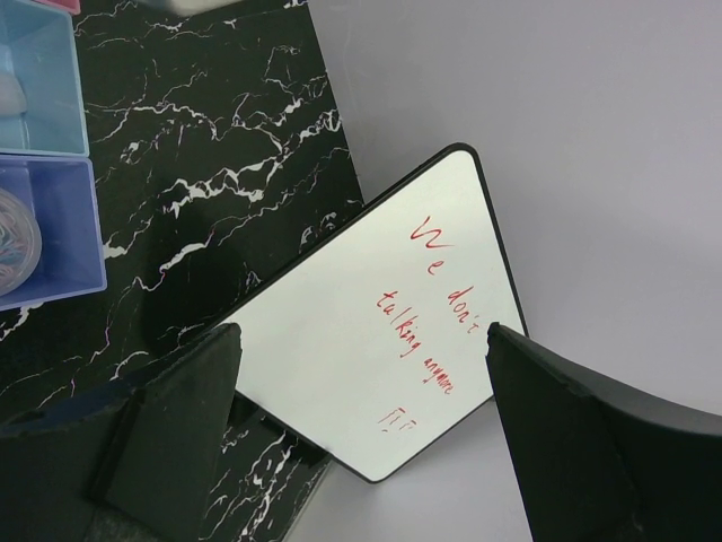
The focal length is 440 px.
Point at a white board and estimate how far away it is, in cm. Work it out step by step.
Position in the image: (364, 343)
Endpoints: (278, 418), (502, 245)
Size in the image = sqrt((502 - 278)^2 + (418 - 245)^2) = 283 px
Physical size ≈ 29.3 cm
Depth = focal length * physical size / size in the image = 440 * 29.3 / 283 = 45.6 cm
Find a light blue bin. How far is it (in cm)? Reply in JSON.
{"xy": [36, 31], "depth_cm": 24.3}
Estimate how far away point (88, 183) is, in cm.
23.9
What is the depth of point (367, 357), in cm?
46.3
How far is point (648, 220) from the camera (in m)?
0.463
